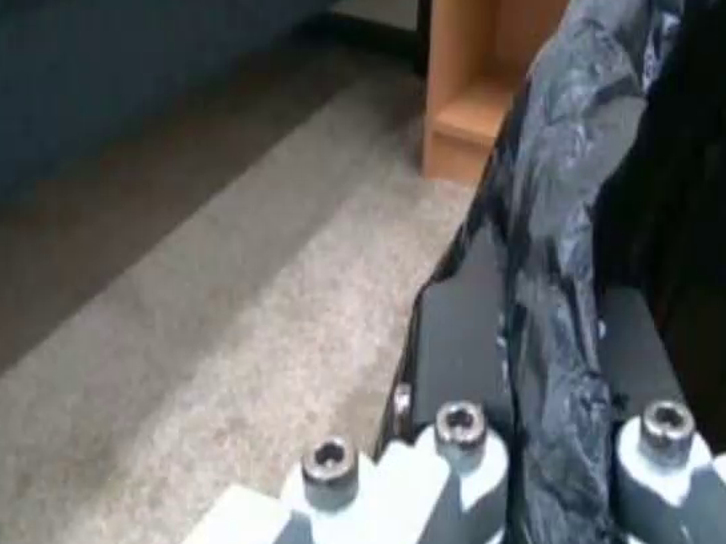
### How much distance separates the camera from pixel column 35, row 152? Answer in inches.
18.7 in

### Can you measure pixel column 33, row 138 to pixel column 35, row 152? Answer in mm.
7 mm

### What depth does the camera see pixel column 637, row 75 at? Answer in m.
0.117 m

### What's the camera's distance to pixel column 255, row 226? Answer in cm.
83.2 cm

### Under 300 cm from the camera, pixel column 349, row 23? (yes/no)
yes

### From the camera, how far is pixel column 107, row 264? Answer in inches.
30.2 in

